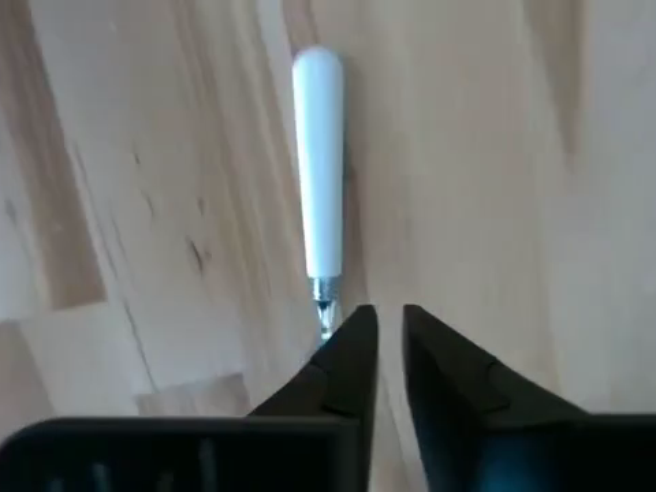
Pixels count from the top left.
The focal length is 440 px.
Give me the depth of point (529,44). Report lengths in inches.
around 6.6 in
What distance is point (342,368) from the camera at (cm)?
around 7.1 cm
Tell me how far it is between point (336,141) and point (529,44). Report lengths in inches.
around 3.4 in
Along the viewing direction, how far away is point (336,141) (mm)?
around 162 mm
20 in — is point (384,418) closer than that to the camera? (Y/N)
Y
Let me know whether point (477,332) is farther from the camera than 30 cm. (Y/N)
N
